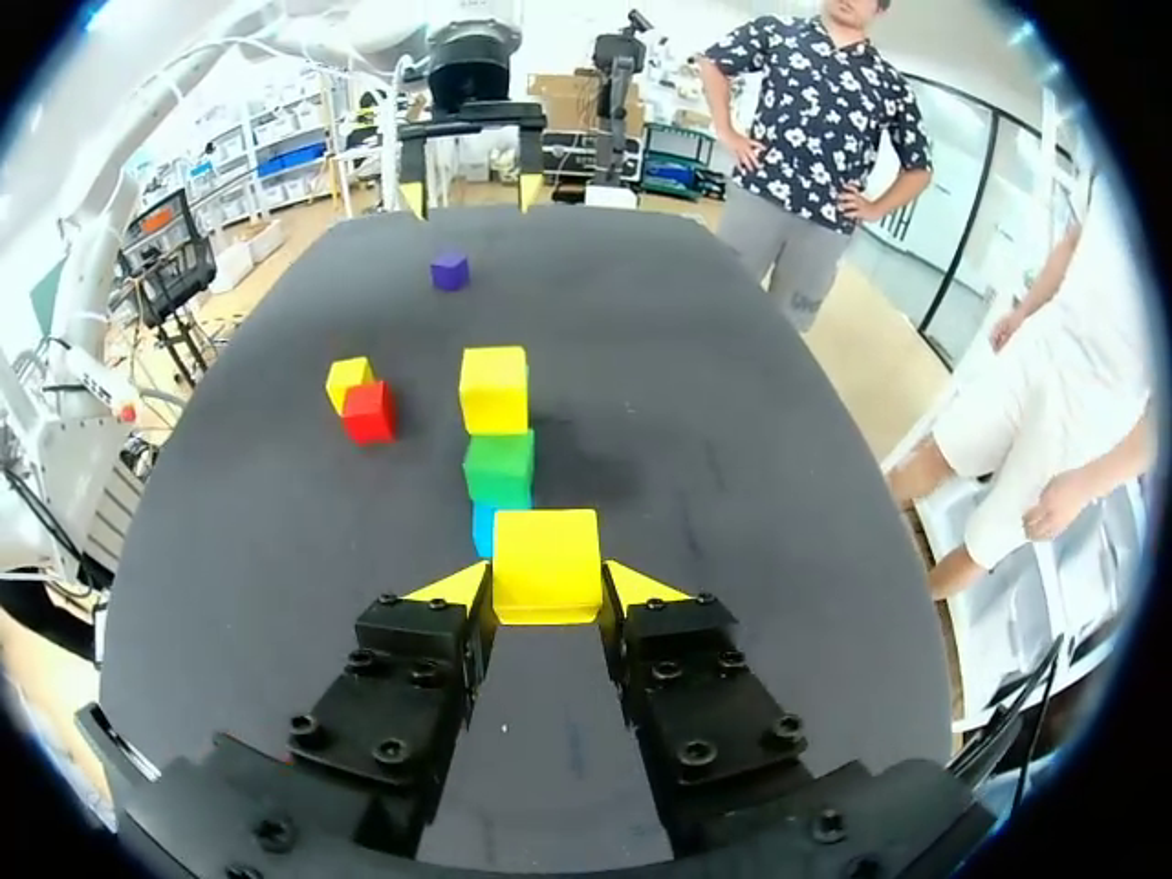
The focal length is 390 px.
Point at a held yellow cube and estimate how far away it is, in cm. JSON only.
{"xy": [546, 563], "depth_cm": 10.1}
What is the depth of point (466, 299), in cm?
37.9
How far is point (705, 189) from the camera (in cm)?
321.3
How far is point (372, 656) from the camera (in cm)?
6.0
